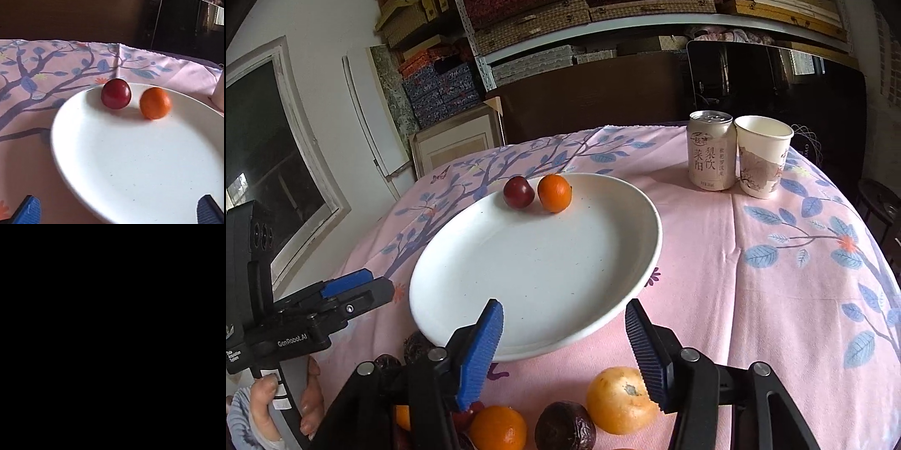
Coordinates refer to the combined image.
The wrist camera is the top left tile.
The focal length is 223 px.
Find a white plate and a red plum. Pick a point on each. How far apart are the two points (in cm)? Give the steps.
White plate: pixel (157, 176), depth ≈ 23.7 cm
Red plum: pixel (116, 94), depth ≈ 28.5 cm
Offset across the image ≈ 10.8 cm
Depth offset = 28.5 - 23.7 = 4.8 cm
Straight-line distance = √(offset across the image² + depth offset²) = √(10.8² + 4.8²) = 11.8 cm
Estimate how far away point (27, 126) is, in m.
0.257
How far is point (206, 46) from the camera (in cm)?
109.7
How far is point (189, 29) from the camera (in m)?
1.021
